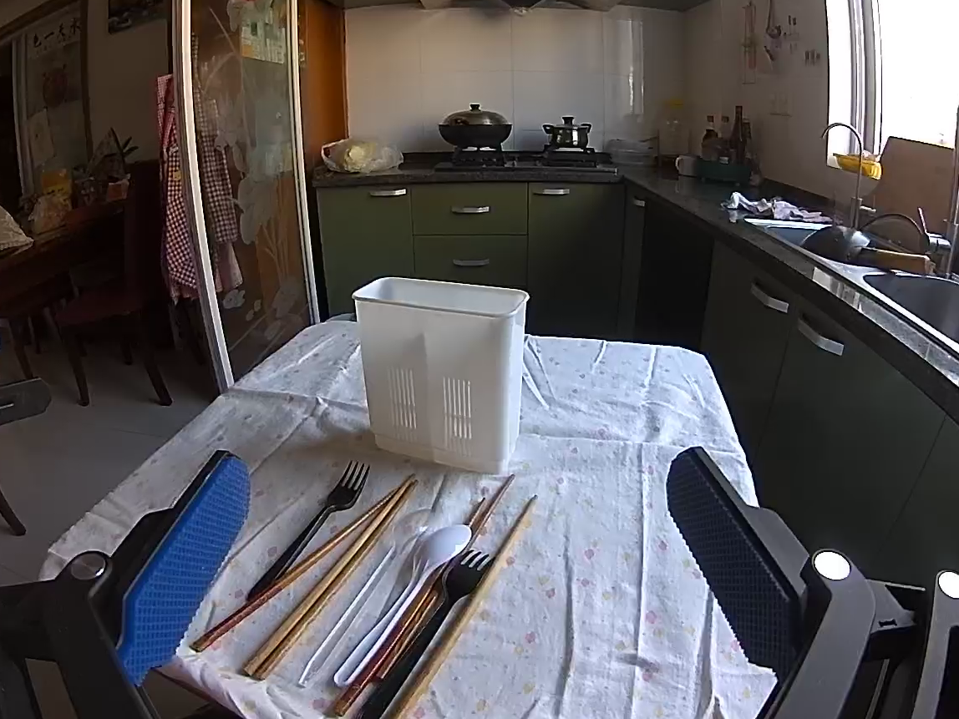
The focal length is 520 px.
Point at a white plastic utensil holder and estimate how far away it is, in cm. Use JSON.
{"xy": [442, 373], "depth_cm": 42.2}
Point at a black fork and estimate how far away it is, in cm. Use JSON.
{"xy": [311, 530], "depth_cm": 37.7}
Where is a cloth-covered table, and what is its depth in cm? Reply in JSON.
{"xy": [624, 518], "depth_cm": 38.5}
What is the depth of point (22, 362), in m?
1.89
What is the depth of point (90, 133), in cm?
253.5
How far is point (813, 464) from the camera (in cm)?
65.5
